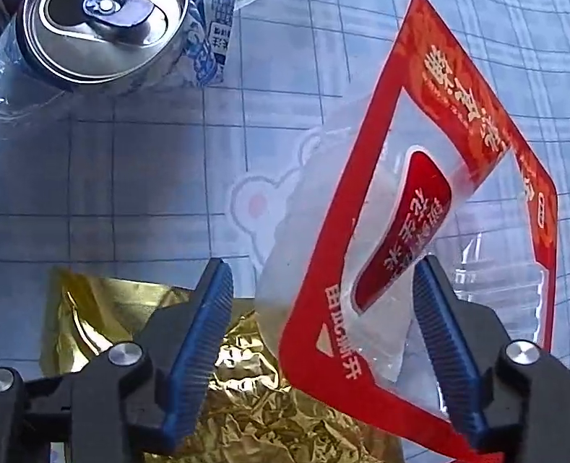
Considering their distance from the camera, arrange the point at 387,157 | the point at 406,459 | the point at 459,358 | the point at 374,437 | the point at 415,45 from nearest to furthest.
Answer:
the point at 459,358 < the point at 387,157 < the point at 415,45 < the point at 374,437 < the point at 406,459

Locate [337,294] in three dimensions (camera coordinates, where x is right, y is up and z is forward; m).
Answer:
(0.010, -0.012, 0.087)

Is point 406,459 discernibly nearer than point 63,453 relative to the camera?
No

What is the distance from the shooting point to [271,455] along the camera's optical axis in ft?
0.449

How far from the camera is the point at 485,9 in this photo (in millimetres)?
238

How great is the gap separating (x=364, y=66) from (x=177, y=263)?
12.3 centimetres

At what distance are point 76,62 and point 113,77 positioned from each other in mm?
12

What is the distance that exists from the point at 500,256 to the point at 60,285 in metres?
0.157

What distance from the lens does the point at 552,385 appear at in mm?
66

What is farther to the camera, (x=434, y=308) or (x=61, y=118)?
(x=61, y=118)

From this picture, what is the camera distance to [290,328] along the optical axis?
0.076m

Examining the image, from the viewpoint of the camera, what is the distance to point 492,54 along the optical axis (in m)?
0.232

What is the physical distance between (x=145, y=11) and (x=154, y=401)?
10.2cm

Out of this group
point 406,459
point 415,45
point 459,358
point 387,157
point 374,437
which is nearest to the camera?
point 459,358

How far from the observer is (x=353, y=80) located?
0.191m

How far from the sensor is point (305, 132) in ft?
0.590

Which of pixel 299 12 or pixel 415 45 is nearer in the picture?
pixel 415 45

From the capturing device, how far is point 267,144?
17.3cm

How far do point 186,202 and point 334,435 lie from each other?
9.7cm

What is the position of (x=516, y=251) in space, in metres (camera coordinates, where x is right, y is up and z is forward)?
(0.091, -0.010, 0.160)

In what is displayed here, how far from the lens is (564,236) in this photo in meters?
0.233

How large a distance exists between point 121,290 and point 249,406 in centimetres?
5.4

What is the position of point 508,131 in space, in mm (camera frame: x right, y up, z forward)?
(93, 40, 165)
